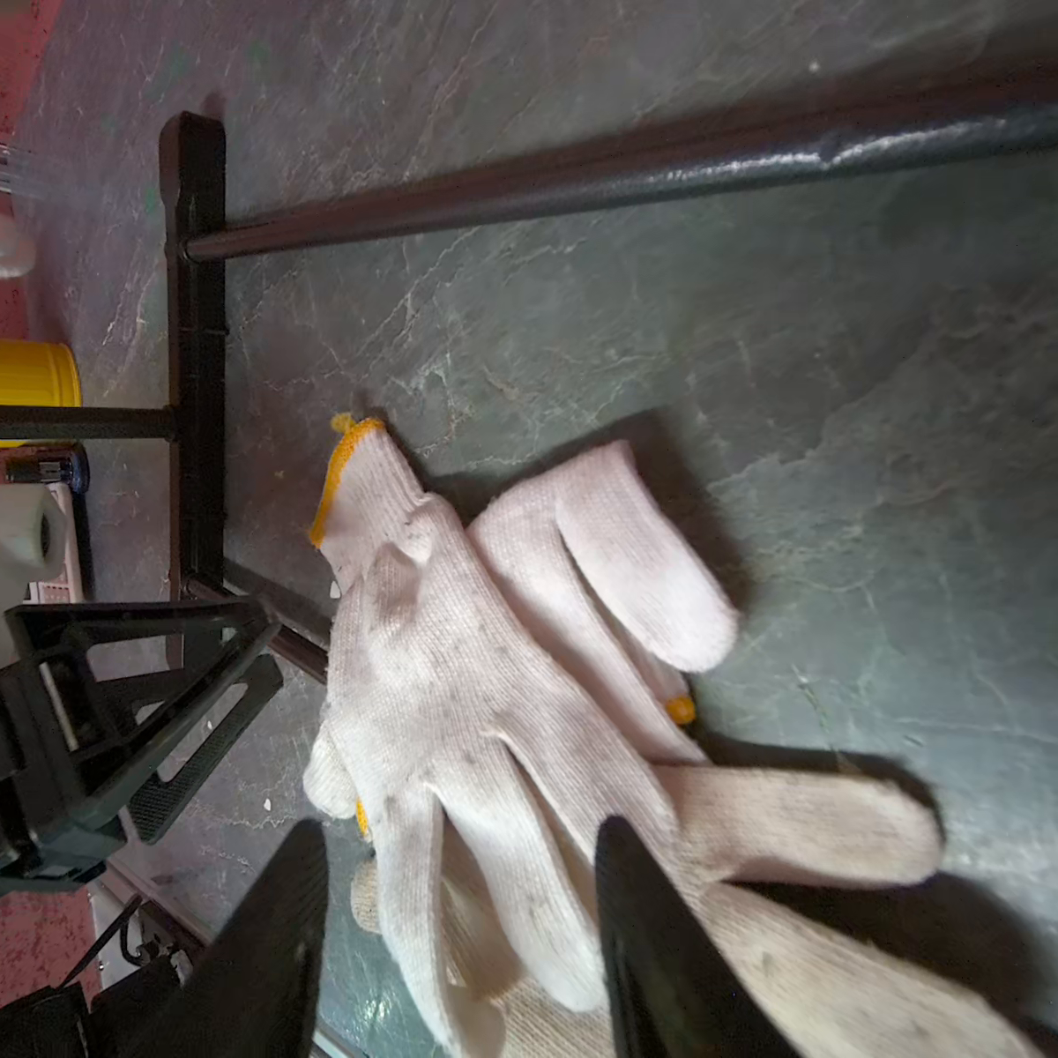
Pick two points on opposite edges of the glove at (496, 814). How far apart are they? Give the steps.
Actual span ≈ 20.1 cm
Endpoints: (326, 486), (596, 1007)
Span in pixels = √((596 - 326)² + (1007 - 486)²) = 587 px
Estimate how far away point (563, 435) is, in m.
0.198
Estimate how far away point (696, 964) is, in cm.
6.5
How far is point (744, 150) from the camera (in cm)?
13.8
